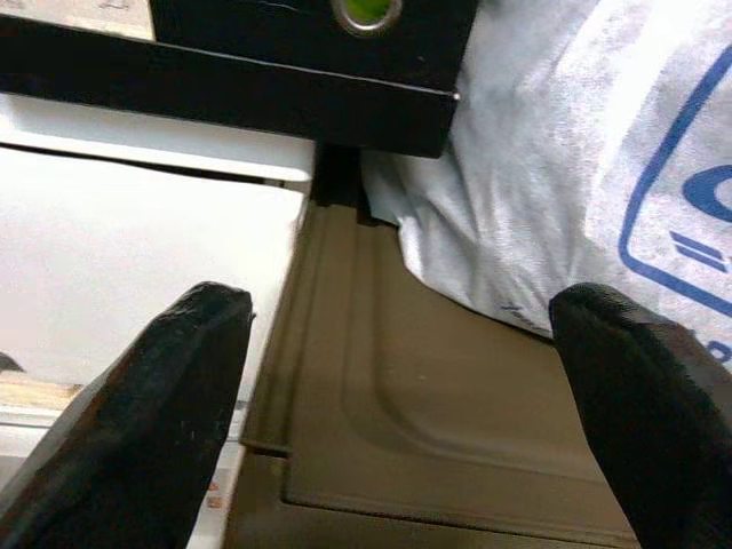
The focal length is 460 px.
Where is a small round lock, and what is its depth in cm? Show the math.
Pixel: (364, 17)
Edge pixels: (336, 18), (397, 18)
Size in pixels = 397 - 336 = 61 px
Physical size: about 2.4 cm
Distance from the camera = focal length * physical size / size in pixels = 460 * 2.4 / 61 = 18.1 cm
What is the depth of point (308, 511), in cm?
14.4
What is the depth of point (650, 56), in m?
0.191
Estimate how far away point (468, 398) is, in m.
0.202
